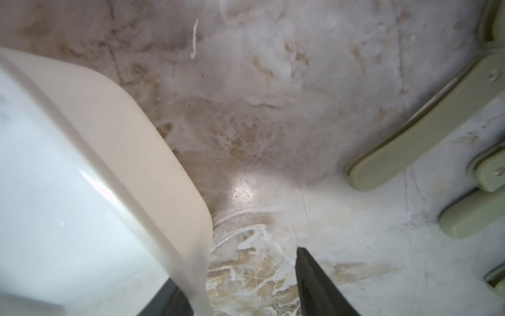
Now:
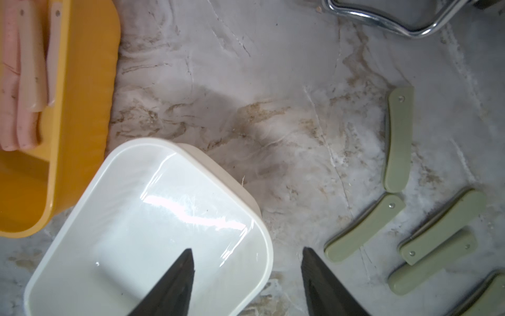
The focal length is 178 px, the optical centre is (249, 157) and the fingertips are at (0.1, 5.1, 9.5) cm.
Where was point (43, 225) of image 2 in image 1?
out of view
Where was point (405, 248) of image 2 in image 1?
[487, 165]
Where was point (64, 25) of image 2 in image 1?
out of view
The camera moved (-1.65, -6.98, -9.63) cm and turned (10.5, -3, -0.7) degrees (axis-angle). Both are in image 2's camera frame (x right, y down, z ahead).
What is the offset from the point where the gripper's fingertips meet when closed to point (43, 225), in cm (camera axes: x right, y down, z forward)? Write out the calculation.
Match in image 1: out of view, so can't triangulate
Estimated depth ≈ 15.7 cm
Right of the camera ≈ -18.3 cm
Down from the camera ≈ 5.7 cm
From the fingertips = (right, down, depth) - fingertips = (-18.3, 5.7, 15.7) - (0.1, 5.1, 9.5) = (-18.4, 0.6, 6.2) cm
Would closing now pinch that exact spot? no
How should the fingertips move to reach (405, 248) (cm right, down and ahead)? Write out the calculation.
Match in image 1: (487, 165)
Lens distortion: small
With the camera's turn undone = (487, 165) rotated by (-10.5, 3, 0.7) degrees = (522, 204)
Shift in x = 522 - 405 = 117 px
Pixels from centre = 522 - 249 = 273 px
Depth = (focal length × move right - pixels from centre × move ahead) / shift = (178 × (-1.65) - 273 × (-9.63)) / 117 = (-293.7 - (-2628.99)) / 117 = 2335.29 / 117 = 20.0 cm
Right of the camera ≈ 17.7 cm
Down from the camera ≈ 9.6 cm
From the fingertips = (right, down, depth) - fingertips = (17.7, 9.6, 20.0) - (0.1, 5.1, 9.5) = (17.6, 4.5, 10.5) cm
Would closing now pinch that exact spot? no
